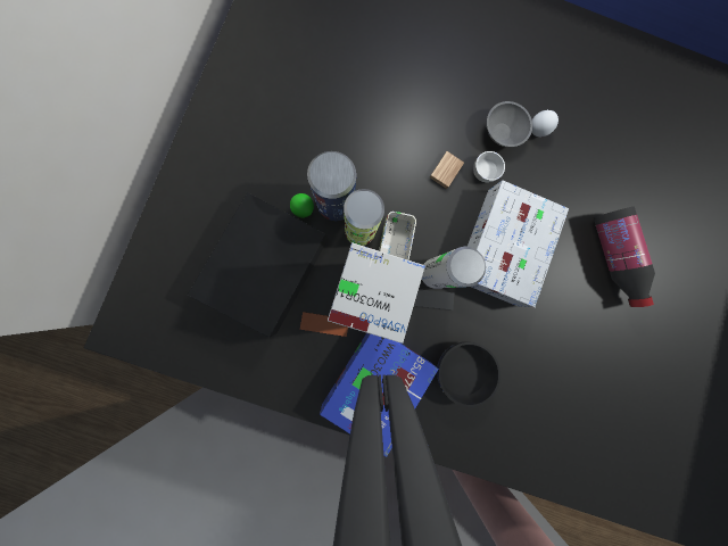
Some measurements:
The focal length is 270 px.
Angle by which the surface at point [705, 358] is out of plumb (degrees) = 90 degrees
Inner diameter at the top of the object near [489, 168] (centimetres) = 5.0 cm
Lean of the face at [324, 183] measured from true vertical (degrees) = 90 degrees
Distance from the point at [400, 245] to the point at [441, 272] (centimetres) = 12.7 cm
